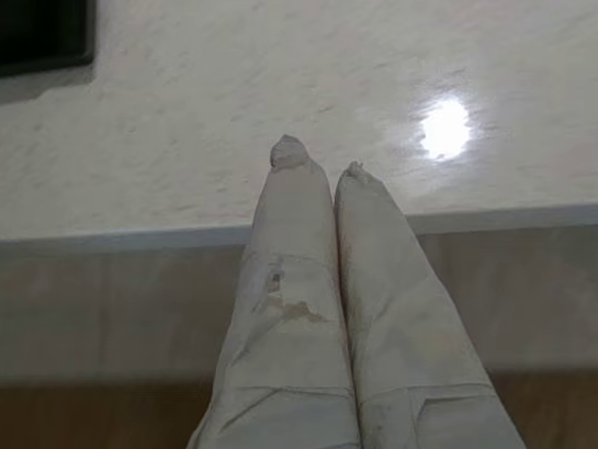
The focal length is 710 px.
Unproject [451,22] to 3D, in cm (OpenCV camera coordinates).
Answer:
(7.8, -10.4, 37.1)

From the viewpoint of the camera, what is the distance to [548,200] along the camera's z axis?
33.9 cm

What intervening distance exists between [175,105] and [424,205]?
5.64 inches

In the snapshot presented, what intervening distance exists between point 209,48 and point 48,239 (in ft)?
0.445

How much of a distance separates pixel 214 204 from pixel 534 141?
0.162 metres

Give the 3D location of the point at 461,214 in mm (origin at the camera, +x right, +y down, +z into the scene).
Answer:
(78, -4, 345)

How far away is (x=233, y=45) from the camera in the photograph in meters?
0.387

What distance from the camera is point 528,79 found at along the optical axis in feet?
1.170

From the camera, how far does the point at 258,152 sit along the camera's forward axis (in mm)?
369

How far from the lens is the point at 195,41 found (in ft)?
1.281

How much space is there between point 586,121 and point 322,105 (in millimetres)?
130

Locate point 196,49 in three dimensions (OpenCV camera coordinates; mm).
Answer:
(-57, -96, 389)

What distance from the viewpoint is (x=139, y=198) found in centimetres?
37.1

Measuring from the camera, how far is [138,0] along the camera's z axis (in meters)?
0.403

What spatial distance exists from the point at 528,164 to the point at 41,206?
0.830 ft

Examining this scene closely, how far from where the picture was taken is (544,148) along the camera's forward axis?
1.137ft

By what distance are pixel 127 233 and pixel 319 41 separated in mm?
144

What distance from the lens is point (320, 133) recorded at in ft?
1.207
